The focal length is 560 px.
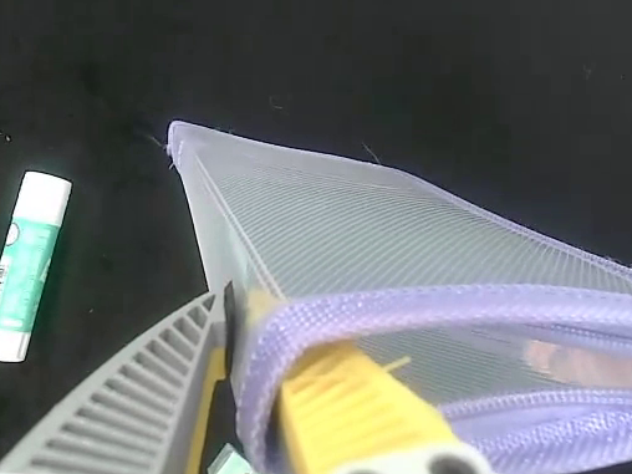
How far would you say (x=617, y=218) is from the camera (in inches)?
13.70

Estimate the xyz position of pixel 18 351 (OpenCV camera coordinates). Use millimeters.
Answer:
(-129, 49, 245)

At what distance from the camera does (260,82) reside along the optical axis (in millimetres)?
288

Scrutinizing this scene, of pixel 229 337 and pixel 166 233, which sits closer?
pixel 229 337

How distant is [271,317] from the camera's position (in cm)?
10.5

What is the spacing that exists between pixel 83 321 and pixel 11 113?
0.102 meters

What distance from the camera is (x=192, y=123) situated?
0.278 m

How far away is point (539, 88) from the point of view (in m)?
0.334

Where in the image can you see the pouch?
[412, 253]

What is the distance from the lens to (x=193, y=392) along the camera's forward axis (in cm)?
10.1

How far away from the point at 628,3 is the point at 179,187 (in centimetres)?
30.0

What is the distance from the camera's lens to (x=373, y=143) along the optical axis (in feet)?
1.003

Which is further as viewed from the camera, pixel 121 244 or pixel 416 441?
pixel 121 244

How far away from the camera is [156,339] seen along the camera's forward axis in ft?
0.358

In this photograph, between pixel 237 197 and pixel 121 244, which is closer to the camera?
pixel 237 197

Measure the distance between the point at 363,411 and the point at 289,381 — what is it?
0.015 metres

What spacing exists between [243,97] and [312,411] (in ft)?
0.723

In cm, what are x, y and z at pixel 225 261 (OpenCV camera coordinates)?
(-2.6, 0.7, 16.2)
